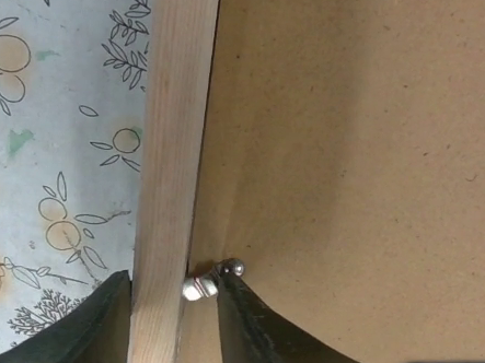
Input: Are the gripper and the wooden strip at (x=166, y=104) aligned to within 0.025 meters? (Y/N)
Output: N.
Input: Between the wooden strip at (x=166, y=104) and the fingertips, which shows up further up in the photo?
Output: The wooden strip at (x=166, y=104).
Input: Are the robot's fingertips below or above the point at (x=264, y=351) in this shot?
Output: Above.
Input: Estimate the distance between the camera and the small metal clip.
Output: 0.148 meters.
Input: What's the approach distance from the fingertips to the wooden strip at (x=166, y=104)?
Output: 0.019 meters.
